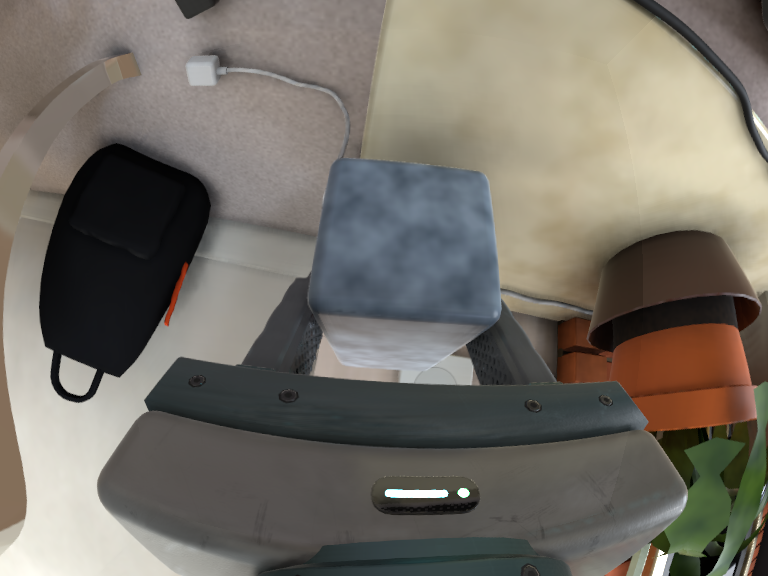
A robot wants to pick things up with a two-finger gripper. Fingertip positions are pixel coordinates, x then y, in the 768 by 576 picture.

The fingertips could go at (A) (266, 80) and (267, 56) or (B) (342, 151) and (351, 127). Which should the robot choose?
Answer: A

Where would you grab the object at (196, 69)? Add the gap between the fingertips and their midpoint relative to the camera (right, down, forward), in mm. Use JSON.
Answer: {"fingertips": [[242, 75], [243, 50]], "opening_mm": 42, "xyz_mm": [-180, -288, 328]}

